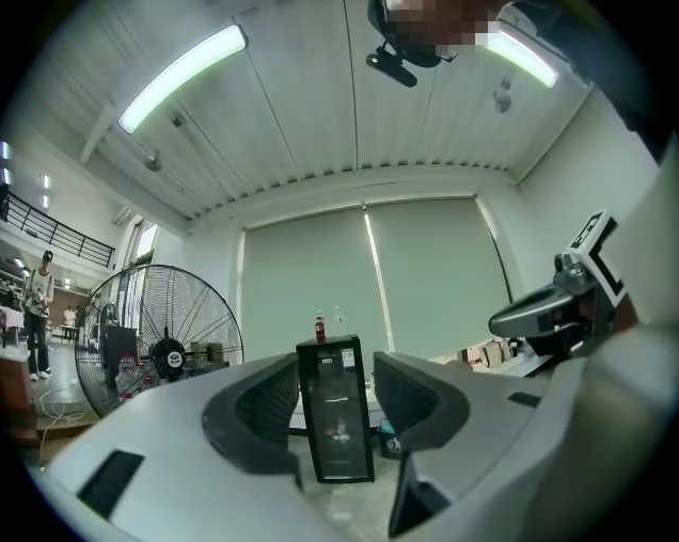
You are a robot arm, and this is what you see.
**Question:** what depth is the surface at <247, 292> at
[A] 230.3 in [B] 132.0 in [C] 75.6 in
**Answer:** [C]

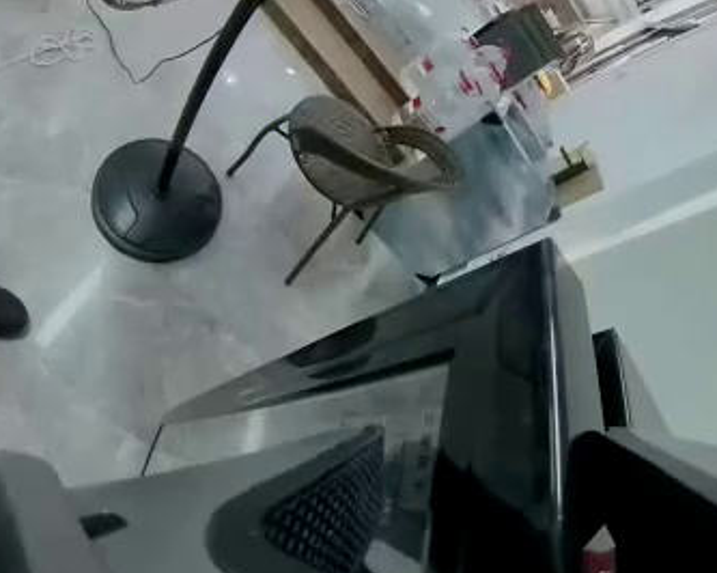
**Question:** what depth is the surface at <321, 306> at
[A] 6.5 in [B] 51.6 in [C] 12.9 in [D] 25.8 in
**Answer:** [B]

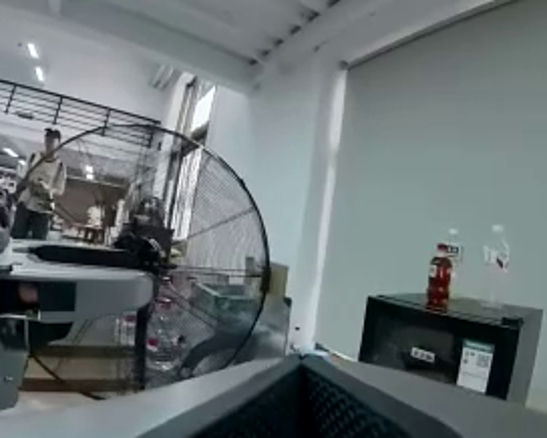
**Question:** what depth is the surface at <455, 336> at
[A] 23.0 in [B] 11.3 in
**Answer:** [A]

